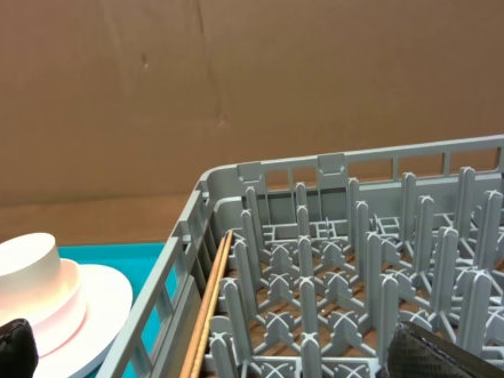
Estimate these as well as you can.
Input: Which half, top or bottom, does the grey dish rack seen at (438, 250) occupy after the frame is given a three-quarter turn anticlockwise?
Output: bottom
Input: For the grey dish rack seen at (438, 250) to come early in a sideways sweep across the picture, which side should the sweep start on, left or right?
Output: right
